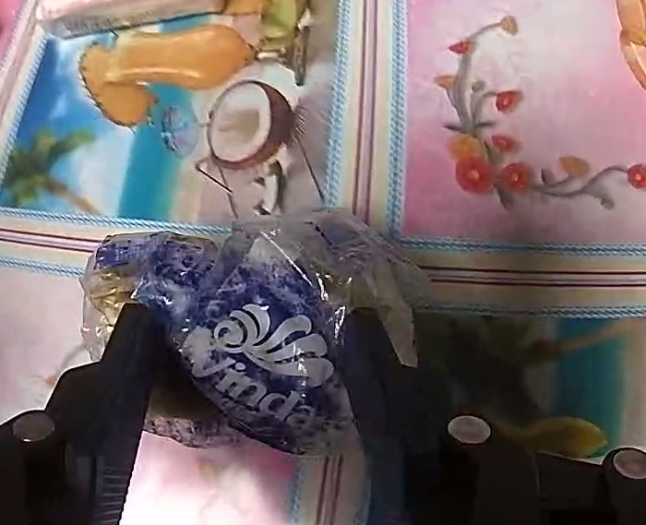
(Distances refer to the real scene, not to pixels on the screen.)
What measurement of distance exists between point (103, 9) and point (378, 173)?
0.123 metres

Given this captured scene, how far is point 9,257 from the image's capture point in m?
0.188

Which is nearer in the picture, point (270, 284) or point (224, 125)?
point (270, 284)

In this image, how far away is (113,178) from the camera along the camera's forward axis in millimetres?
191

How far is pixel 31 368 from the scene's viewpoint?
0.582ft

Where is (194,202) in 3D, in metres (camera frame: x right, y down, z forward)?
(-0.043, -0.020, 0.185)

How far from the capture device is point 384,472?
0.087 meters

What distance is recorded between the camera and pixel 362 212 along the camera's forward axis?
177 millimetres

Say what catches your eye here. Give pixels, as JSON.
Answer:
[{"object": "blue-and-clear plastic packet", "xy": [254, 319]}]

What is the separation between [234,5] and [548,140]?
0.128 meters

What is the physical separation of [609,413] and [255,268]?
0.382 feet

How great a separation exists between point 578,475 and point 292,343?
6.4cm

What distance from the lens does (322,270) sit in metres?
0.126

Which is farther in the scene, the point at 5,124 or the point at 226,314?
the point at 5,124

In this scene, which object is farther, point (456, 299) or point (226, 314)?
point (456, 299)

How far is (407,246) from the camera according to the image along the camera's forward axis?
0.173m

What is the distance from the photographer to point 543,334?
0.531 feet

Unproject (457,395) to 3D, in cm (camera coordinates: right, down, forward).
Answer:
(4.0, 4.0, 16.1)
